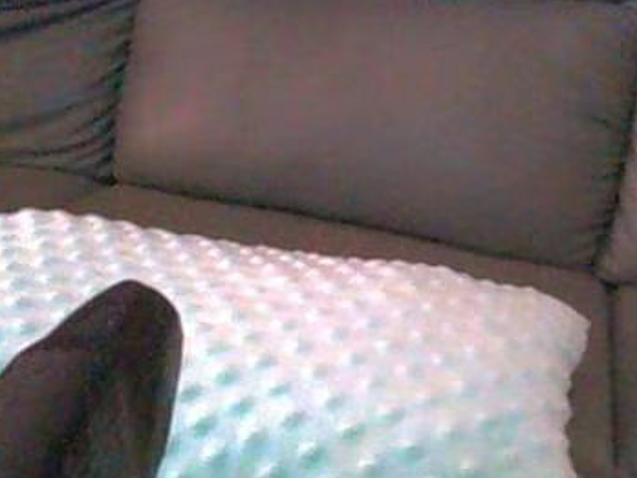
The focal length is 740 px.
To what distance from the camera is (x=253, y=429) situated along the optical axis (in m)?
0.335

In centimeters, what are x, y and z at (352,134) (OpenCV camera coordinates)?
(3.3, -9.9, 70.9)

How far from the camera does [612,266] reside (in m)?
0.674

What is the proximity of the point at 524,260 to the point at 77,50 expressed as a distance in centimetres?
52.7

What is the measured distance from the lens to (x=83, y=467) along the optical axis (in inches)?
2.66

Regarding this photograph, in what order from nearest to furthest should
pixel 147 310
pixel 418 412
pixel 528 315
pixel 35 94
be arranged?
pixel 147 310 → pixel 418 412 → pixel 528 315 → pixel 35 94

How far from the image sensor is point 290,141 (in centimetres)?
72.8

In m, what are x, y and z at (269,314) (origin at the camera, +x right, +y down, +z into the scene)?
(-0.025, 0.040, 0.391)

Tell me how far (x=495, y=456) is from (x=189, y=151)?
0.533 metres

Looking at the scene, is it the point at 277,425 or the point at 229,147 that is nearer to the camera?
the point at 277,425

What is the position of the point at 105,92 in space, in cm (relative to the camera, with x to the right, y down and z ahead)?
(-23.2, -15.9, 83.0)

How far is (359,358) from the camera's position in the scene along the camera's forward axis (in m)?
0.359

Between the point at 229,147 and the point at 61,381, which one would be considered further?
the point at 229,147

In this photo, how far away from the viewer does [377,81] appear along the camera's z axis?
2.318 feet

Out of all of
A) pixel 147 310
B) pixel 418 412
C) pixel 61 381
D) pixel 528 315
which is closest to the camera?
pixel 61 381

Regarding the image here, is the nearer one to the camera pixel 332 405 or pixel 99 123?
pixel 332 405

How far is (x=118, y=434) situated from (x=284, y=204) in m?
0.668

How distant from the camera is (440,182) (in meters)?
0.693

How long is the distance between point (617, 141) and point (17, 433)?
0.693 metres

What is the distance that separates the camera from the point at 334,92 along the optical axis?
71.6 centimetres

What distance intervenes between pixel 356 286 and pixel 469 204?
308mm

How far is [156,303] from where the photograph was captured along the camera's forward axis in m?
0.096

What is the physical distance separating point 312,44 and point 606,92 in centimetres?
28.3
